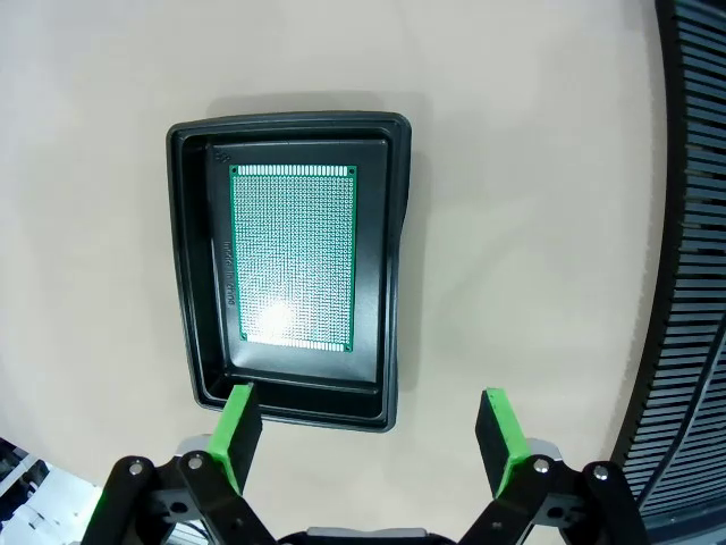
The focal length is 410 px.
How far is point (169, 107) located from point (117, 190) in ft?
0.246

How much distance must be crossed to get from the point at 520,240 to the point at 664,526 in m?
0.313

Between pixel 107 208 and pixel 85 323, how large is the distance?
113 millimetres

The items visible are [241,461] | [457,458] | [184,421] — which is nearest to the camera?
[241,461]

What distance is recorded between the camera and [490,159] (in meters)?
0.215

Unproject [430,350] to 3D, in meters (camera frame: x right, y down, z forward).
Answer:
(0.044, 0.043, 0.258)

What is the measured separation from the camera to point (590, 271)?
0.741ft

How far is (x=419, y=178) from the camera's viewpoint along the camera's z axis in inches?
8.86

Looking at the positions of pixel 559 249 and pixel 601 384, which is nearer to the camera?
pixel 559 249

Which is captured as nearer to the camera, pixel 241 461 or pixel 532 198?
pixel 241 461

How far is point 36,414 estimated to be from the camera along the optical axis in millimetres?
368

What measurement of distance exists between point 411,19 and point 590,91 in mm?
112

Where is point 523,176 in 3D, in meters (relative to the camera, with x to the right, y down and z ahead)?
(0.092, -0.061, 0.215)

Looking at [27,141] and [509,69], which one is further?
[27,141]

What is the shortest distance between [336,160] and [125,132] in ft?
0.518

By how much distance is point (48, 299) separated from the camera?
11.83 inches

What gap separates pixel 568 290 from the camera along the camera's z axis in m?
0.232

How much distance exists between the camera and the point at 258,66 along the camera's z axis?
0.215m

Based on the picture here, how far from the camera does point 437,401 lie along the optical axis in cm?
27.0

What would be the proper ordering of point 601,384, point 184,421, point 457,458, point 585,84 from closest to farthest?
point 585,84, point 601,384, point 457,458, point 184,421

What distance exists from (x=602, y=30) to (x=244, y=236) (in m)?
0.260

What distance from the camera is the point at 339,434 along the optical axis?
292 millimetres

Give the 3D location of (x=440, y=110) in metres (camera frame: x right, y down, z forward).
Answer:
(0.043, -0.097, 0.211)
